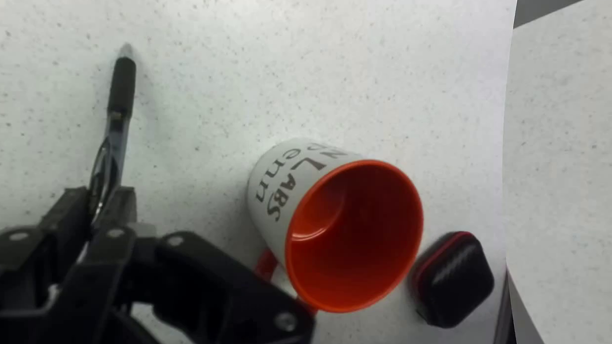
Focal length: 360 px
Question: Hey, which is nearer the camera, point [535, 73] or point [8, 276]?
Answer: point [8, 276]

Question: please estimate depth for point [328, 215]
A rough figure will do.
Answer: 0.25m

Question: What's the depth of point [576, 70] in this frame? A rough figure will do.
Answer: 0.26m

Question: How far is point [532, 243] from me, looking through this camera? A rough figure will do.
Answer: 0.28m

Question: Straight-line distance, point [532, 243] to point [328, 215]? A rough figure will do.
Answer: 0.16m

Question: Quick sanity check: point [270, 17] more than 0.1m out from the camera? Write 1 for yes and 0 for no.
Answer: 1

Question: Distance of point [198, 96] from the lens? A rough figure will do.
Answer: 0.25m

